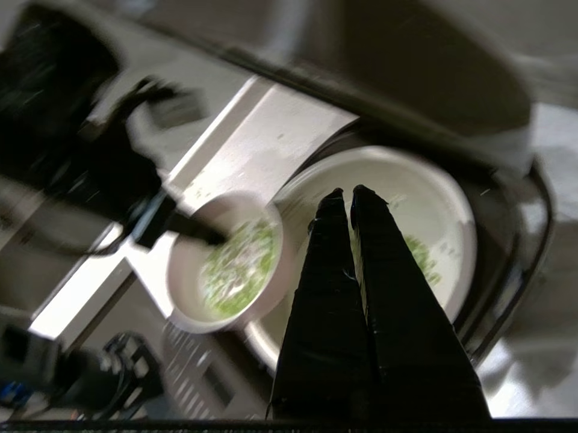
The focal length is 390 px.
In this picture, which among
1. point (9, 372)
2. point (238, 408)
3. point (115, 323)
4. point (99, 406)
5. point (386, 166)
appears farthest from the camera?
point (115, 323)

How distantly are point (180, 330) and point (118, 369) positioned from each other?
319 millimetres

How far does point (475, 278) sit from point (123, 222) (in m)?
0.283

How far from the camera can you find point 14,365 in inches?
19.41

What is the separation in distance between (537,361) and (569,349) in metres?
0.031

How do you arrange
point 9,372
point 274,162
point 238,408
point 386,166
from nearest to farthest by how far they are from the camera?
point 238,408 → point 386,166 → point 9,372 → point 274,162

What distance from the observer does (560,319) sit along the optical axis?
1.180 feet

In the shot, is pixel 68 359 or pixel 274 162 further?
pixel 274 162

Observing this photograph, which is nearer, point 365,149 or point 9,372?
point 365,149

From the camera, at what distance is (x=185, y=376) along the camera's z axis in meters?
0.368

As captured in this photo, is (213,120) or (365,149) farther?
(213,120)

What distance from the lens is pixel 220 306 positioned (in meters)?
0.364

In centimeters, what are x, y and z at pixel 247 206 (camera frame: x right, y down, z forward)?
(-4.0, -0.9, 38.3)

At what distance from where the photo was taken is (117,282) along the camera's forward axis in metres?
0.861

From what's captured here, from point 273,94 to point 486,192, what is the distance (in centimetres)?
59.5

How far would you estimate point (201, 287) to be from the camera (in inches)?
15.14

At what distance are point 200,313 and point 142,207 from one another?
110 mm

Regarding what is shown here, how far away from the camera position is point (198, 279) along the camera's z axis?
39.0 centimetres

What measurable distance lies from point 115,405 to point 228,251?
0.388m

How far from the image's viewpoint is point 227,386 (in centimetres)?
33.3

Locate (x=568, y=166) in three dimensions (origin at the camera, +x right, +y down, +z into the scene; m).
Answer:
(0.316, -0.056, 0.413)

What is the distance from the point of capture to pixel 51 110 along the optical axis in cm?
27.9

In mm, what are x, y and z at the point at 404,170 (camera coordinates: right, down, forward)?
(112, -44, 366)
